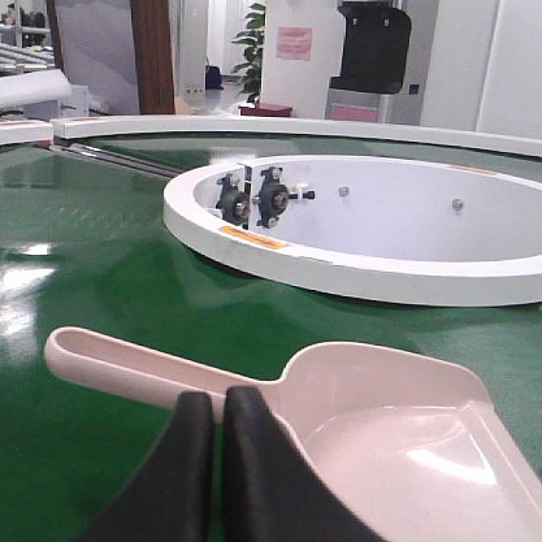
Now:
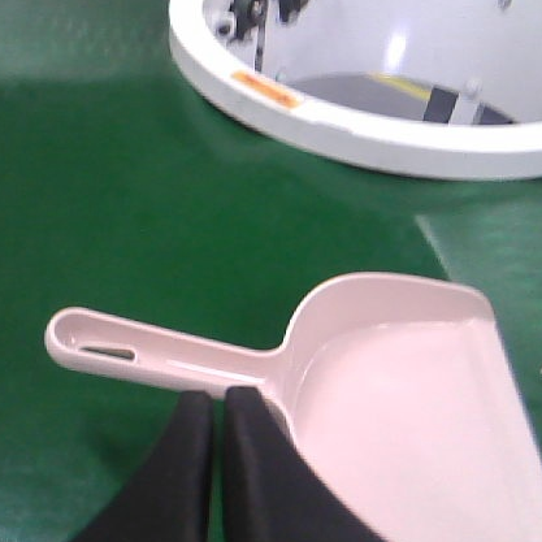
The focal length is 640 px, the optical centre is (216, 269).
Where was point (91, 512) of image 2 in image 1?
out of view
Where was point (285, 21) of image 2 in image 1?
[266, 225]
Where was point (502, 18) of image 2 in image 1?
[458, 218]
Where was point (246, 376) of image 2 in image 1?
hidden
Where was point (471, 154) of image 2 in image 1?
[445, 280]
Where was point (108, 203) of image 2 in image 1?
[104, 322]
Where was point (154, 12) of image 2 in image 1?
[151, 204]
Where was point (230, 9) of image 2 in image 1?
[217, 206]
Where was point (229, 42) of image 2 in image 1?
hidden
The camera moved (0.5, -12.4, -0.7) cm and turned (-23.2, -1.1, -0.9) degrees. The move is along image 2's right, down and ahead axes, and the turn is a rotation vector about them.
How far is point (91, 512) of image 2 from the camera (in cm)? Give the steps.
In image 1: out of view, so can't triangulate
Depth by eye: about 35.2 cm
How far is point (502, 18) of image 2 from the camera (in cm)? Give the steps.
In image 1: (458, 218)
Lens distortion: small
With the camera's turn undone = (458, 218) rotated by (23.2, 1.1, 0.9) degrees = (507, -65)
Shift in y = -65 - 18 = -83 px
Pixels from centre = -65 - 269 = -334 px
Depth = (focal length * move down - pixels from centre * move ahead) / shift = (640 * (-12.4) - (-334) * (-0.7)) / (-83) = (-7936 - 233.8) / (-83) = -8169.8 / (-83) = 98.4 cm
